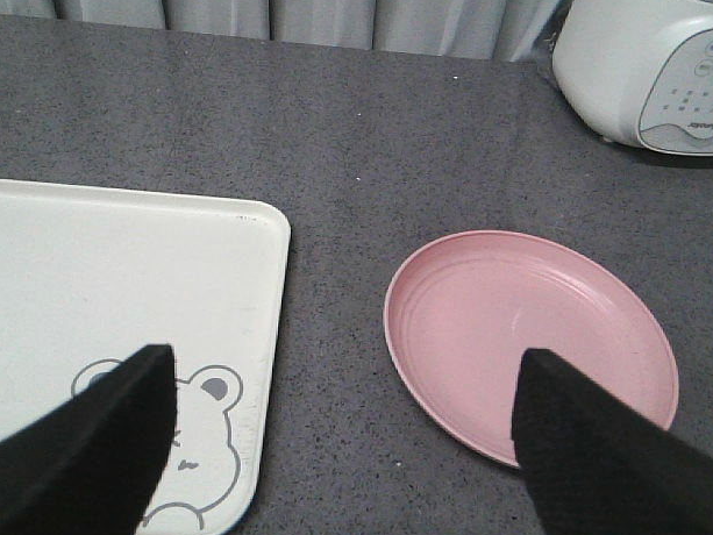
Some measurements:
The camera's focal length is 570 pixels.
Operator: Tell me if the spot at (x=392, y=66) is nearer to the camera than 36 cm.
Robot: nope
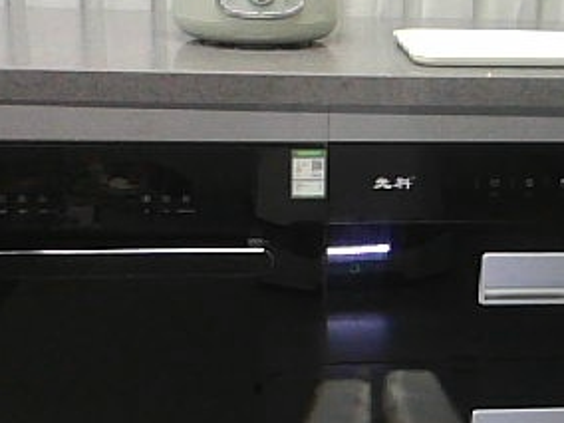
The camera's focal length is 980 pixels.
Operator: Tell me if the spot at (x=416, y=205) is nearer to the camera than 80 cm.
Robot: nope
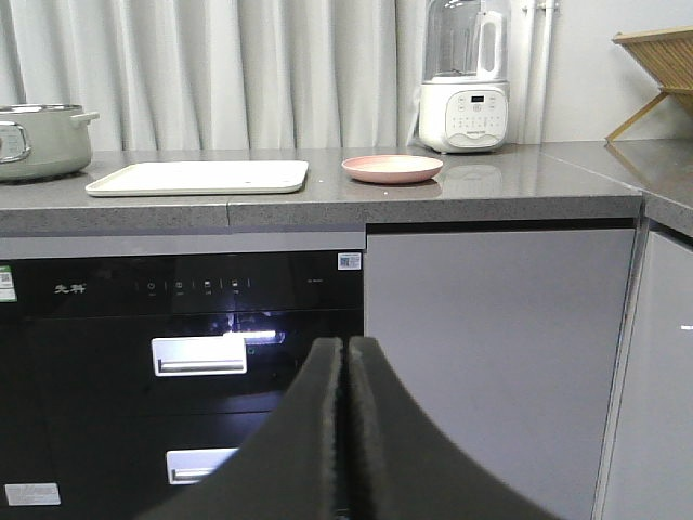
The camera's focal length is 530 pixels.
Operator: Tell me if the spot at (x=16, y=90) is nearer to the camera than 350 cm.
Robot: yep
